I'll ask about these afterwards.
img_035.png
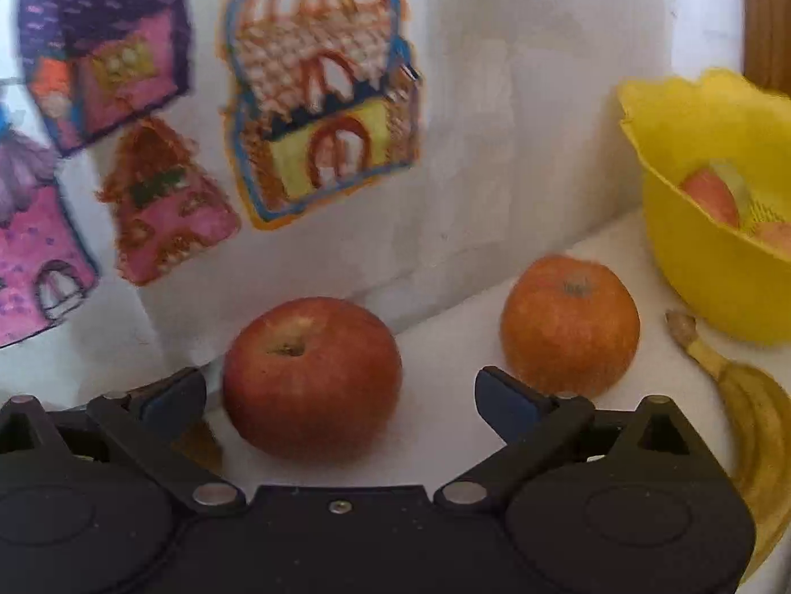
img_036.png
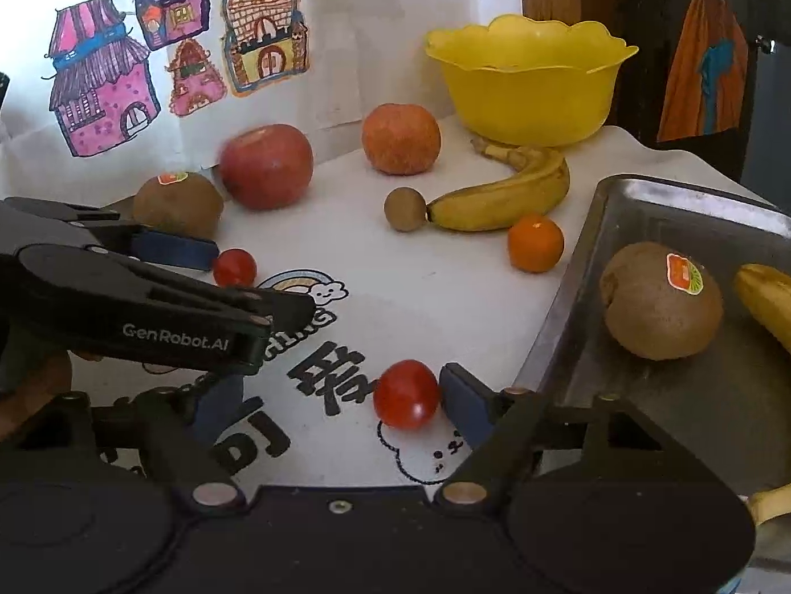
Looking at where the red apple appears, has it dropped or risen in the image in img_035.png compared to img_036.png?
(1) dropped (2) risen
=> 1
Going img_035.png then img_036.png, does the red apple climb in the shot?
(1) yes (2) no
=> 1
